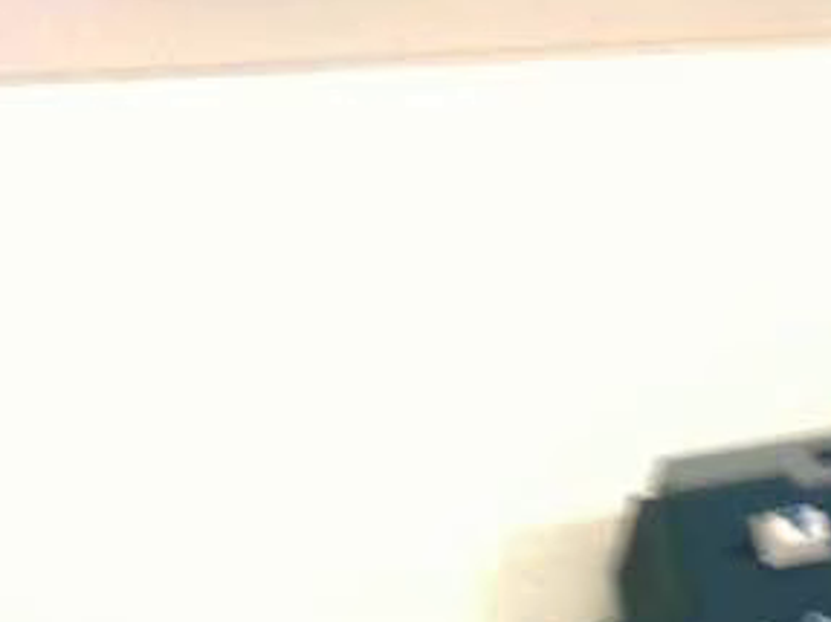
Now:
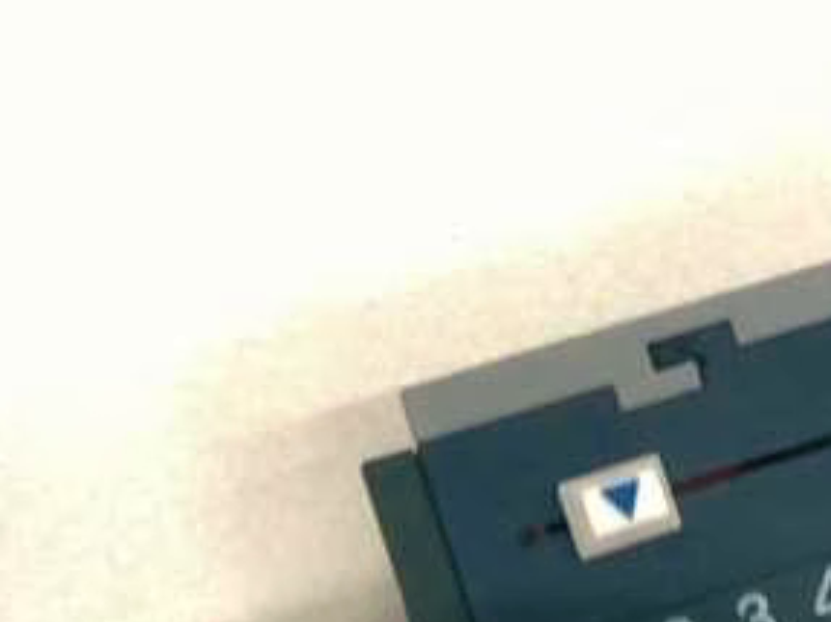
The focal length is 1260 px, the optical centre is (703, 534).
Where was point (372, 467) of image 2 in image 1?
[635, 501]
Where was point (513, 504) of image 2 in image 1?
[721, 532]
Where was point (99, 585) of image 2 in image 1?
out of view
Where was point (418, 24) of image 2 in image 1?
[650, 290]
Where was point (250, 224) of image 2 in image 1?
[529, 400]
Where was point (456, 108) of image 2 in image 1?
[670, 342]
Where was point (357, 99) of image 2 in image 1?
[607, 331]
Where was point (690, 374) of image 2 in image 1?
out of view
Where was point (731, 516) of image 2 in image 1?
out of view
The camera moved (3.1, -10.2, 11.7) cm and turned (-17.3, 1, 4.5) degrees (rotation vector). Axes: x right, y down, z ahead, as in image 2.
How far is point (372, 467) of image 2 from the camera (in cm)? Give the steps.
In image 1: (635, 501)
Lens distortion: small
With the camera's turn undone = (635, 501) rotated by (17.3, -1, -4.5) degrees = (590, 112)
Shift in y = 112 - 467 = -355 px
Pixels from centre = 112 - 534 = -422 px
Depth = (focal length × move down - pixels from centre × move ahead) / shift = (1260 × (-10.2) - (-422) × 11.7) / (-355) = (-12852 - (-4937.4)) / (-355) = -7914.6 / (-355) = 22.3 cm
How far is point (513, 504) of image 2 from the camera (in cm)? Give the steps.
In image 1: (721, 532)
Lens distortion: small
With the camera's turn undone = (721, 532) rotated by (17.3, -1, -4.5) degrees = (683, 139)
Shift in y = 139 - 504 = -365 px
Pixels from centre = 139 - 534 = -395 px
Depth = (focal length × move down - pixels from centre × move ahead) / shift = (1260 × (-10.2) - (-395) × 11.7) / (-365) = (-12852 - (-4621.5)) / (-365) = -8230.5 / (-365) = 22.5 cm
